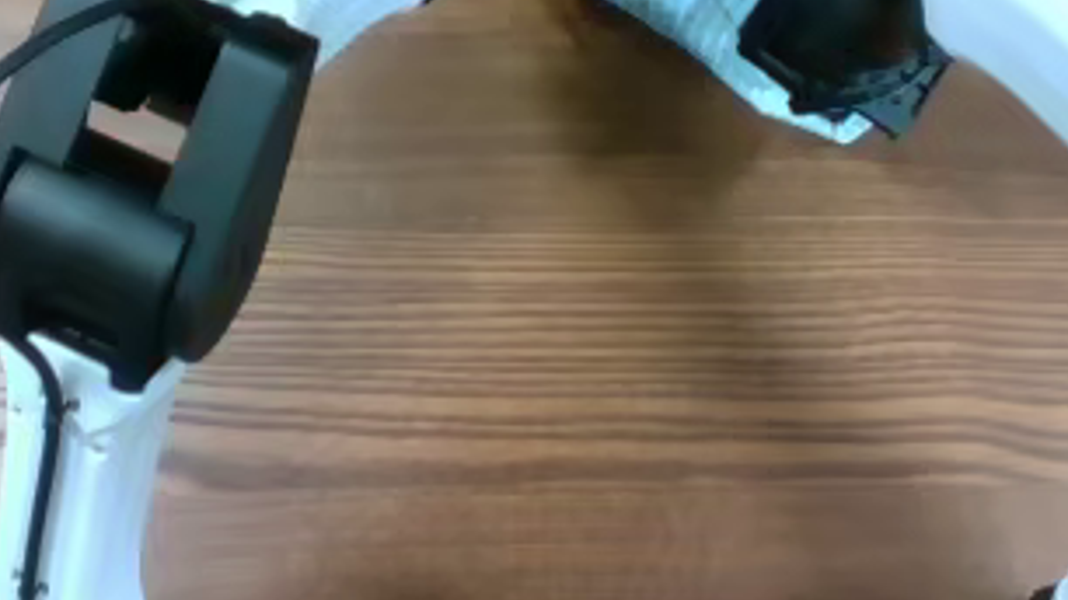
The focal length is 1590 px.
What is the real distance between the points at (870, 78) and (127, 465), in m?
0.41
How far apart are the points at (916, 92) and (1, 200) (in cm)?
48.0
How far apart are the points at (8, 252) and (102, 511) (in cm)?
12.3
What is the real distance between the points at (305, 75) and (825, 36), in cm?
34.0
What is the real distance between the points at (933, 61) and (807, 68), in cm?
6.8
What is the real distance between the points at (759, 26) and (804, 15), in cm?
2.5
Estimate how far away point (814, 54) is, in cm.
81.4
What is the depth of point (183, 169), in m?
0.53
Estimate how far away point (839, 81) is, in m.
0.82
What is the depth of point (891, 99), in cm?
82.6
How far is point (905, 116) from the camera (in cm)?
82.5
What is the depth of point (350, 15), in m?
0.64
